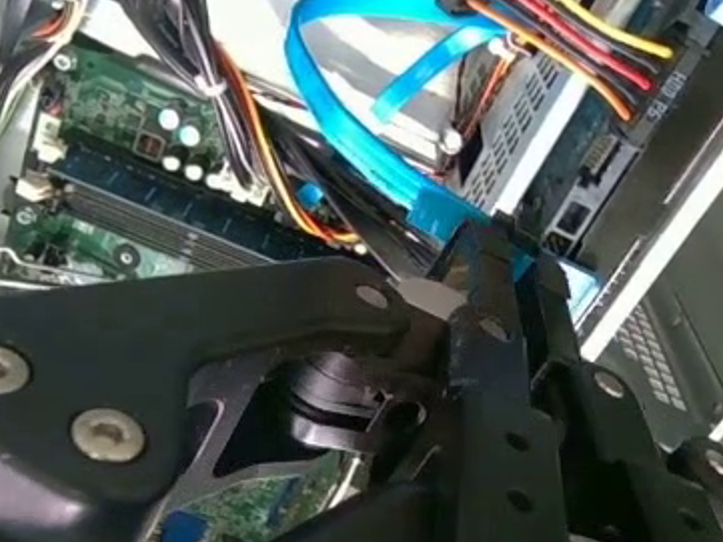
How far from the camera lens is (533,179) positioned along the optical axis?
0.203m

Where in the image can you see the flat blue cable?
[331,109]

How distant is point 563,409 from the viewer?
0.120m

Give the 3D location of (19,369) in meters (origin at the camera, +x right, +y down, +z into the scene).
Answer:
(-0.030, 0.009, 0.074)

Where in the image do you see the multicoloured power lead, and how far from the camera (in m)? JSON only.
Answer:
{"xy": [563, 21], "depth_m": 0.166}

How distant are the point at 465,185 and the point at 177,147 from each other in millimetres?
137

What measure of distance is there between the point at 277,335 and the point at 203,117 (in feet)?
0.810

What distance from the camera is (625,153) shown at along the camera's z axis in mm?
181

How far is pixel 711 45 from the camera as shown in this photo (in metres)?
0.168

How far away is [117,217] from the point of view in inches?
13.33

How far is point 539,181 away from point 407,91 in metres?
0.077

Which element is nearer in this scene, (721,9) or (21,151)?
(721,9)

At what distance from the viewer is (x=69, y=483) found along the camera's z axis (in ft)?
0.215

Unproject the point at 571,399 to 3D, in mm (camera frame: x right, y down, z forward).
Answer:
(32, 20, 119)

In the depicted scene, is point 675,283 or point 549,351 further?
point 675,283

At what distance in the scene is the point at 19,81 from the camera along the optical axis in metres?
0.322

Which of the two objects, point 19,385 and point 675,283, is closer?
point 19,385

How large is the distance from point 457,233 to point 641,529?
0.254 ft

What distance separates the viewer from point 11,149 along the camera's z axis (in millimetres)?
351
